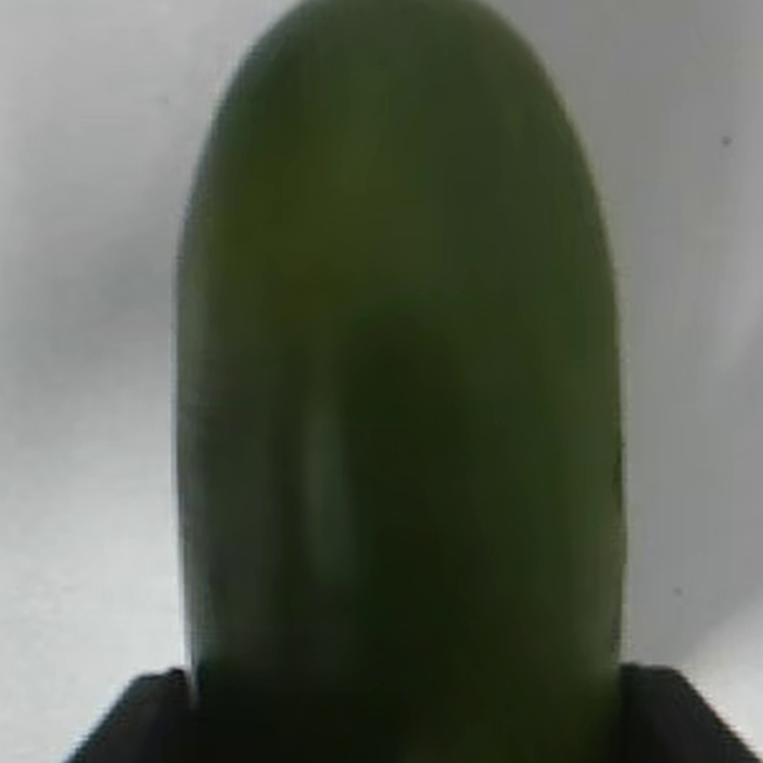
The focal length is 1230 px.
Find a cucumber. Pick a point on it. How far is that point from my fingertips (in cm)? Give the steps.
Where the fingertips would meet: pixel (404, 757), depth ≈ 12.1 cm
Cucumber: pixel (401, 431), depth ≈ 9.6 cm
Ahead = object depth - fingertip depth = 9.6 - 12.1 = -2.5 cm
Right of the fingertips ≈ 0.0 cm
Down from the fingertips ≈ -3.1 cm
Total distance = sqrt(ahead^2 + right^2 + down^2) = sqrt((-2.5)^2 + 0.0^2 + (-3.1)^2) = 4.0 cm
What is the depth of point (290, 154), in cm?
10.0
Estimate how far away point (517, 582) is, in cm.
10.1
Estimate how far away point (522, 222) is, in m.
0.100
